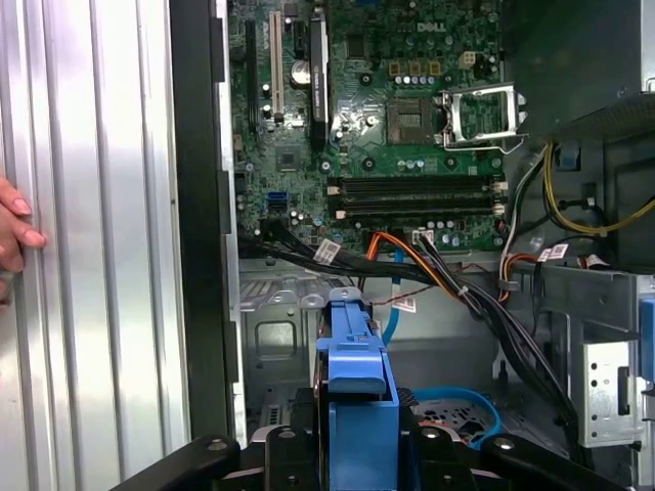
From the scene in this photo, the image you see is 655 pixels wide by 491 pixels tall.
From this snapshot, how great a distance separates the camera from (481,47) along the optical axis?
0.367 metres

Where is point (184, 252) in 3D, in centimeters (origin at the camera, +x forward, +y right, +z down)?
(19.9, -6.9, 0.1)

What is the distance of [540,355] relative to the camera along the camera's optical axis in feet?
0.937

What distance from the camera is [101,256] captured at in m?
0.366

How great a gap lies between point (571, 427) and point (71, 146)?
447mm

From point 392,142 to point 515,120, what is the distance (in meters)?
0.106

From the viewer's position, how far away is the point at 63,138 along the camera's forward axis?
360 millimetres

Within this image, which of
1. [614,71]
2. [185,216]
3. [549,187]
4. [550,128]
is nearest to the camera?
[185,216]

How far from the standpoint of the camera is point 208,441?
0.107 m

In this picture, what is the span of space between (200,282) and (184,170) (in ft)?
0.182

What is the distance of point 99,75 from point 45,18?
0.066 meters

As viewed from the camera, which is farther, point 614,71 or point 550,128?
point 550,128

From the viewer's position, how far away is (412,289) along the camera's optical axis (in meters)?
0.327

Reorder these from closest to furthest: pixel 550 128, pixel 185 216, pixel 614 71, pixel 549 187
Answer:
pixel 185 216, pixel 614 71, pixel 550 128, pixel 549 187

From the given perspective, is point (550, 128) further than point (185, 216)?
Yes

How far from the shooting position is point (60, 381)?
14.40 inches

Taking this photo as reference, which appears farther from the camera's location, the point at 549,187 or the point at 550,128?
the point at 549,187

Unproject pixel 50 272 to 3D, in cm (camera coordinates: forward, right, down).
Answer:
(36.3, -24.8, 2.0)

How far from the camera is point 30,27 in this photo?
1.165 ft

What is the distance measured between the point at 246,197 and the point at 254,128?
0.061 metres

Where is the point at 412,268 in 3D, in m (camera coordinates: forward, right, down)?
(0.321, 0.069, 0.015)

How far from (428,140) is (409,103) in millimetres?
37

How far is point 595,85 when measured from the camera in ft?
0.875
